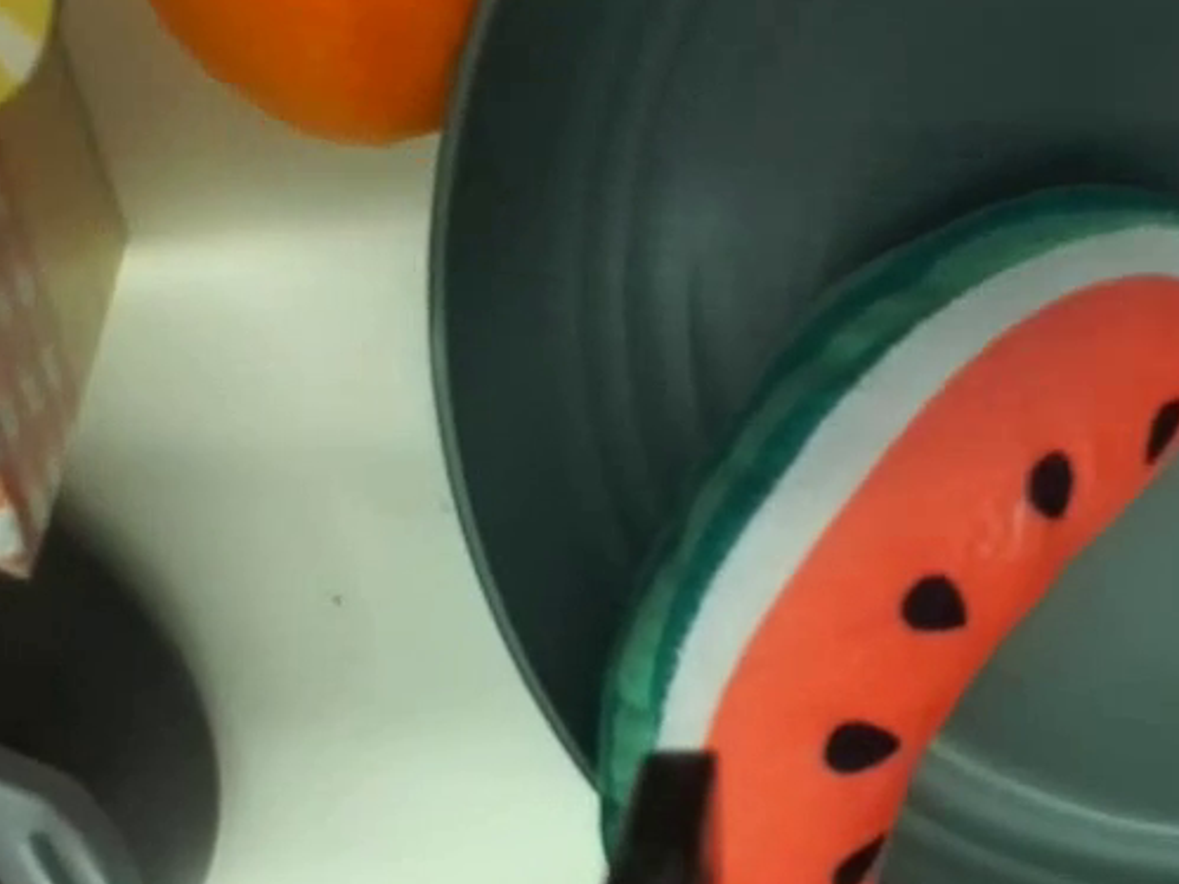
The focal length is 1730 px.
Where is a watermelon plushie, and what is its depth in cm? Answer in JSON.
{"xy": [1005, 372], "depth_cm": 22.6}
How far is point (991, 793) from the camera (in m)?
0.300
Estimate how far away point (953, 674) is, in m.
0.241
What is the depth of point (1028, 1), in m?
0.249
